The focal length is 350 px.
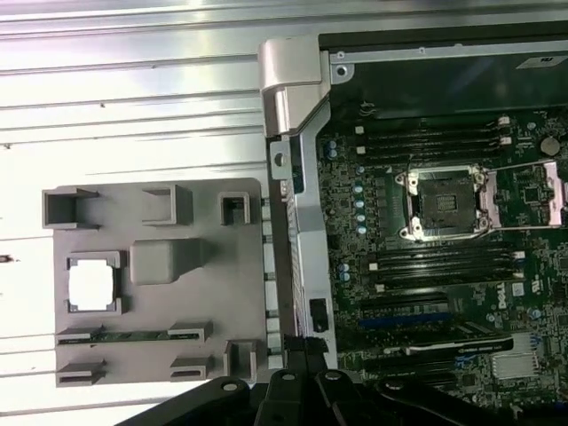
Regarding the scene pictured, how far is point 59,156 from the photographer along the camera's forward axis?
1.239 feet

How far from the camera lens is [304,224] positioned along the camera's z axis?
0.701 feet

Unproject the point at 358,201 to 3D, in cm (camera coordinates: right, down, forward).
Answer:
(7.8, -1.7, 35.7)

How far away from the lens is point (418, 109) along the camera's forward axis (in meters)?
0.349

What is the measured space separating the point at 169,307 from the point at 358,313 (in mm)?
196

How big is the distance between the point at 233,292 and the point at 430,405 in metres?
0.285

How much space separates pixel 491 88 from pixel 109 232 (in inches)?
15.46

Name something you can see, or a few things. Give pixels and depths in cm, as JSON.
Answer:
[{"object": "motherboard socket", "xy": [441, 202], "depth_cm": 36.3}, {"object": "cpu", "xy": [93, 286], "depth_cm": 35.2}, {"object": "tray", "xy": [160, 311], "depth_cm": 36.6}, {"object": "memory stick", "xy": [124, 335], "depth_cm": 35.6}]

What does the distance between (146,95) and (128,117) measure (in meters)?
0.032

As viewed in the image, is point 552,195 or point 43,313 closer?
point 552,195

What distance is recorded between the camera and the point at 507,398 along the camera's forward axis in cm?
36.0

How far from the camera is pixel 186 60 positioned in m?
0.385

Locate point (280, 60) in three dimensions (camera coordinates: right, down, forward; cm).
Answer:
(-0.1, -9.6, 21.4)

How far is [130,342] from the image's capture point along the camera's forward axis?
346 mm

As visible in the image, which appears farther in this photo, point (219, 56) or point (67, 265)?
point (219, 56)

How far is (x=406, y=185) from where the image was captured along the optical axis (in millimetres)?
362

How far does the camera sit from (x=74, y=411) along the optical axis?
36.8cm

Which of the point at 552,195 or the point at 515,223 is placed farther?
the point at 515,223
